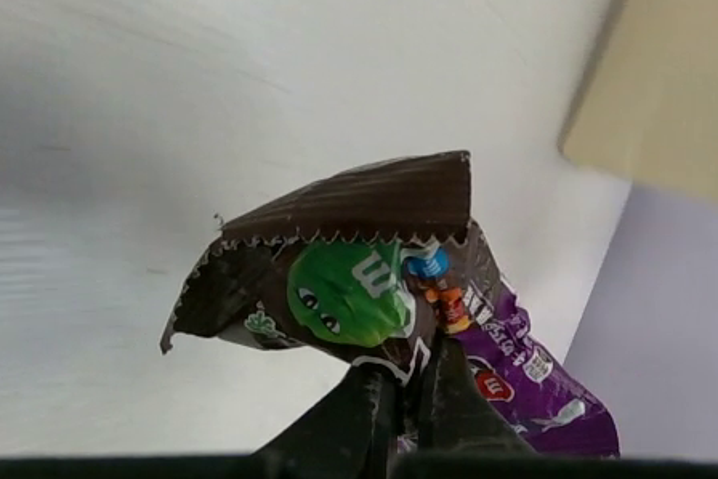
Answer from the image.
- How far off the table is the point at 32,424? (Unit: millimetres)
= 0
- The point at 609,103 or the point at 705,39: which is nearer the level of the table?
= point at 609,103
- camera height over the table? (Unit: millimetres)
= 130
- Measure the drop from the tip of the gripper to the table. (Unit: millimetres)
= 79
